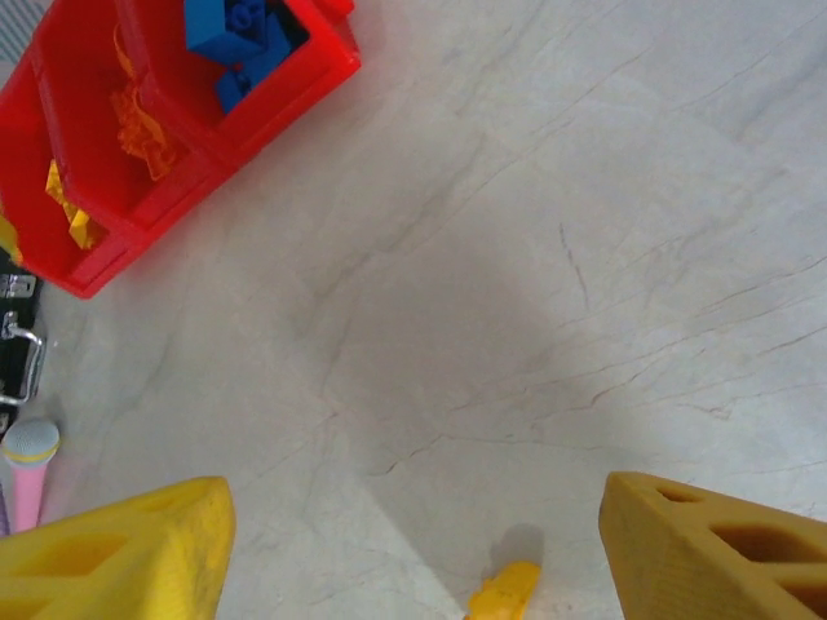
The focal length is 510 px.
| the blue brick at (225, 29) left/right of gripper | Left |
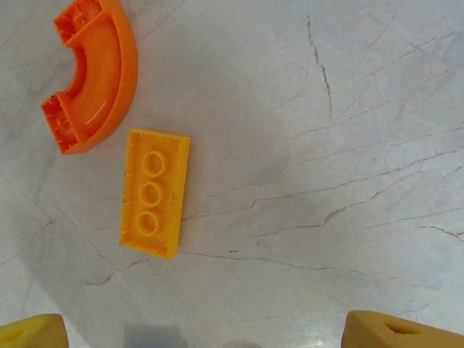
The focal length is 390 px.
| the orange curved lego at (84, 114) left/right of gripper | Left |
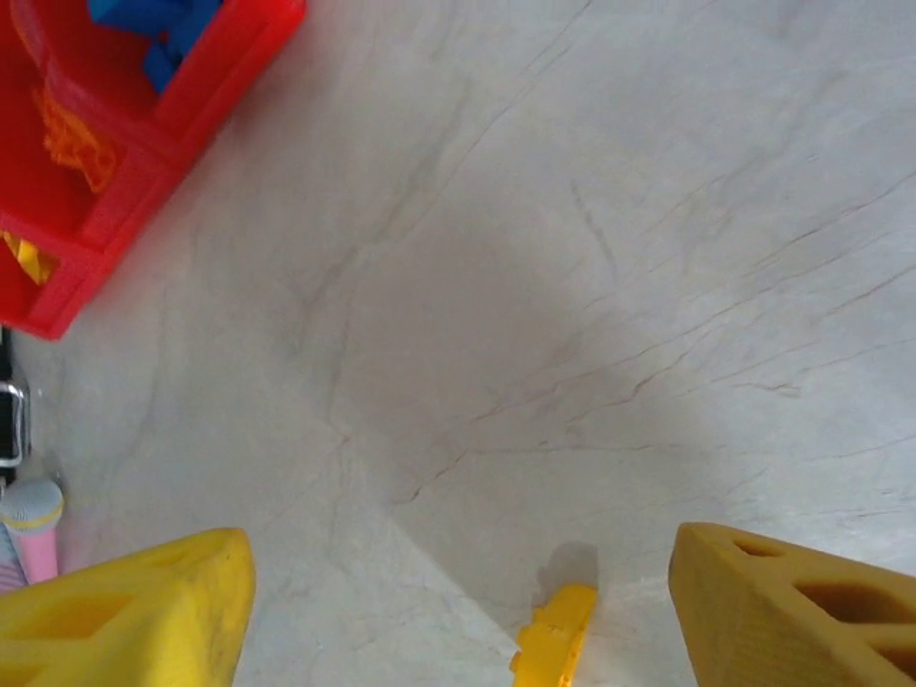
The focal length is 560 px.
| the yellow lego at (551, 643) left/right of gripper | Right |
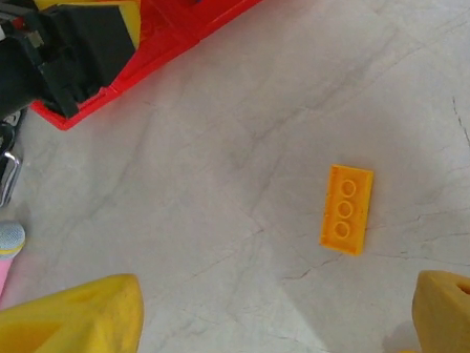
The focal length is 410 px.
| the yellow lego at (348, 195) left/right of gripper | Right |
